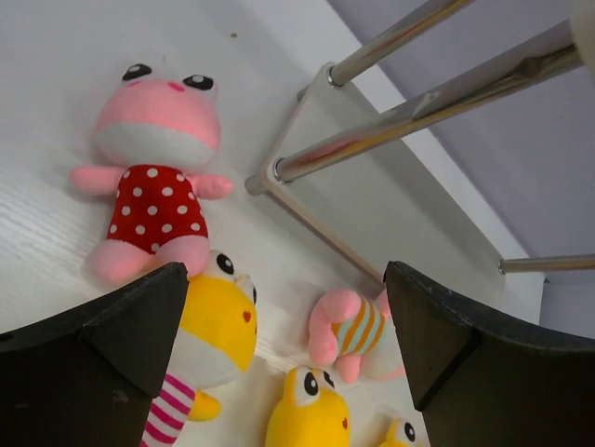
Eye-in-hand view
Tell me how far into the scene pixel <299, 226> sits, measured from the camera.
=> 46.9 cm
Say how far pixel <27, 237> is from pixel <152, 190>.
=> 11.1 cm
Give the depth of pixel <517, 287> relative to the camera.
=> 81.4 cm
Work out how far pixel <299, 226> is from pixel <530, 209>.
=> 57.9 cm
